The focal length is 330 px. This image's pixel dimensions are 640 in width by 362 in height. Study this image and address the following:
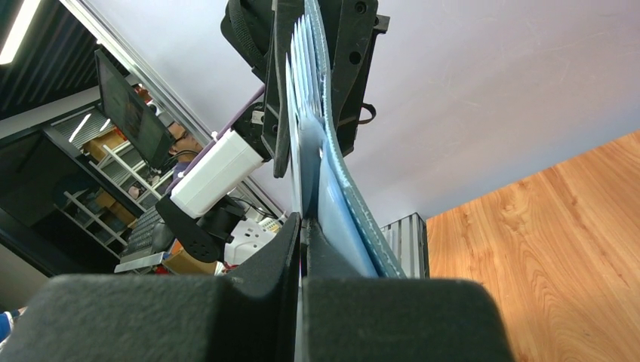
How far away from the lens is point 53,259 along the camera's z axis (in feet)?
11.847

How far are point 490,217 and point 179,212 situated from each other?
21.45 inches

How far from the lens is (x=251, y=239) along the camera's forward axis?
49.4cm

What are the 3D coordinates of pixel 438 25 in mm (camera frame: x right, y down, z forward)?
(211, -268, 561)

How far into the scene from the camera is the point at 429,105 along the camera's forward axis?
63.6cm

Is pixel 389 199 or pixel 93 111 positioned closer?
pixel 389 199

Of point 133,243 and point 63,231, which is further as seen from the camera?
point 63,231

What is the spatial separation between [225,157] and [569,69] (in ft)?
1.922

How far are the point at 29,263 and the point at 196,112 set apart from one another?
405.8cm

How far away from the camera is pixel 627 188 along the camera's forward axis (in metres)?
0.474

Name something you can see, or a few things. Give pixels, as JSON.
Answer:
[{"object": "credit cards", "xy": [300, 90]}]

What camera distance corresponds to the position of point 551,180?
1.896 ft

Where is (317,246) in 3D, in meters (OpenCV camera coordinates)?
(0.000, 0.021, 0.101)

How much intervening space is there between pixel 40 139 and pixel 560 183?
499.4 centimetres

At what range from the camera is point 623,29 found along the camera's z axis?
506 millimetres

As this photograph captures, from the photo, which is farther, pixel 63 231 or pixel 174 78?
pixel 63 231

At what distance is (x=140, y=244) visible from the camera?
75.3cm

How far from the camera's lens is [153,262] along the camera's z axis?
622 millimetres
